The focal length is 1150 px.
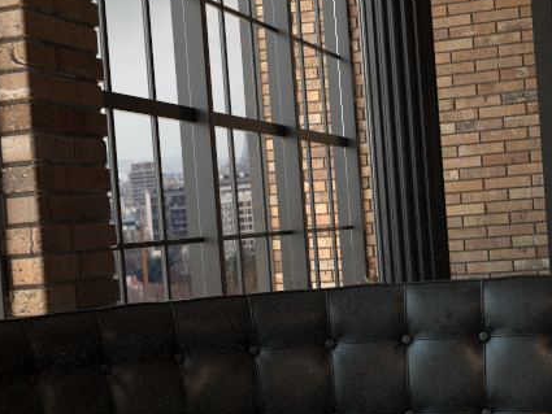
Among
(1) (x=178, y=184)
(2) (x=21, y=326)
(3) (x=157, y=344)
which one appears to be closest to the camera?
(2) (x=21, y=326)

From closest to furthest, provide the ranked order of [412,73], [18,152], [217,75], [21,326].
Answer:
[21,326] → [412,73] → [18,152] → [217,75]

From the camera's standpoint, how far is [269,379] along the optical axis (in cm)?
265

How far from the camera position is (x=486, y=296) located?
262cm

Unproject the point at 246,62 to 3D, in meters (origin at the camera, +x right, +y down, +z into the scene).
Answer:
(-0.15, -0.71, 5.68)

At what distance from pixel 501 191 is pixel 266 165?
1.83m

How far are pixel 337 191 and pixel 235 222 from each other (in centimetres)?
177

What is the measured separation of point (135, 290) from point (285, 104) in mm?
2078

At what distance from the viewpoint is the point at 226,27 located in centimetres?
546

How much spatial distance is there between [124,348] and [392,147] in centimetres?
98

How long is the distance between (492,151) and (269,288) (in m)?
2.01

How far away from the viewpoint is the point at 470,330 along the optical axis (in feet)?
8.60

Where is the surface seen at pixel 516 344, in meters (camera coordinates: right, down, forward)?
(0.54, 0.31, 2.57)

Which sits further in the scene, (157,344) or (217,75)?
(217,75)

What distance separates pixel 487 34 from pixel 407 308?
466 centimetres

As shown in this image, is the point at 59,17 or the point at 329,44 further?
the point at 329,44

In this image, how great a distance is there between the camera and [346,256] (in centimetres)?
713

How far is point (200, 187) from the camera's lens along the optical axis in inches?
195

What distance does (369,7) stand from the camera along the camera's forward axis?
3147 millimetres

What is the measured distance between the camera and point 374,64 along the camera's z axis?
10.3 feet

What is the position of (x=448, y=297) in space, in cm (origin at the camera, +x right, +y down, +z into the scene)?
(40, 21, 264)

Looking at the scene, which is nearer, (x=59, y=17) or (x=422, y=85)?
(x=422, y=85)

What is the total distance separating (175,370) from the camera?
2605 millimetres
